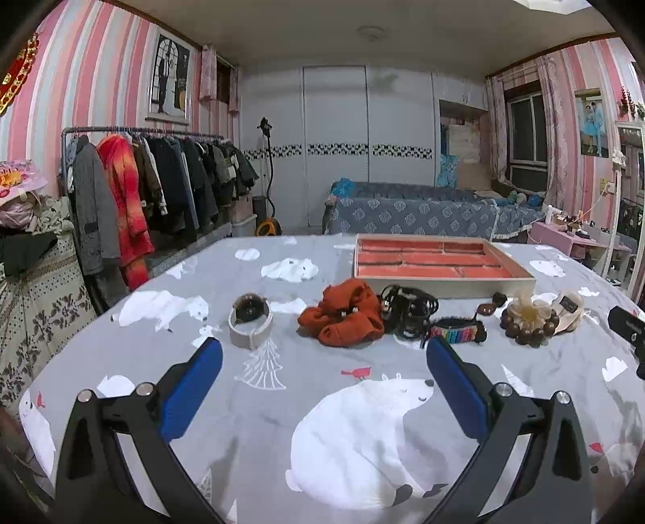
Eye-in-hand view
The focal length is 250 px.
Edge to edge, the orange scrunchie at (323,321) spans 93 mm.
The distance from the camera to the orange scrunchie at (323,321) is 270 mm.
